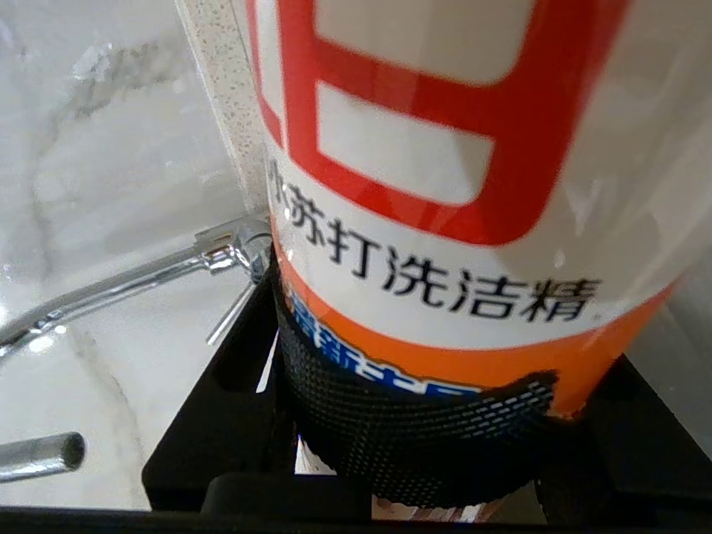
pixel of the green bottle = Not found.
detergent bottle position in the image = (452, 186)
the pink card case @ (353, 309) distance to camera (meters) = Not in the image.
